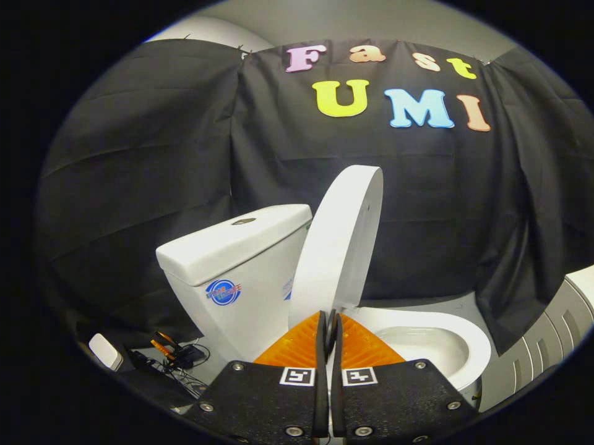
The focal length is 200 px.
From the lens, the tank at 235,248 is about 26.9 centimeters away.
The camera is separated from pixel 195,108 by 93.6 centimeters.
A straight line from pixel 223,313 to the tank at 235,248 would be 10.8 centimeters long.
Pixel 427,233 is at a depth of 95.4 centimeters.
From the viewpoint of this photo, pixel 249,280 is 29.0 centimeters away.
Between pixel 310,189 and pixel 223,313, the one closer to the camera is pixel 223,313.
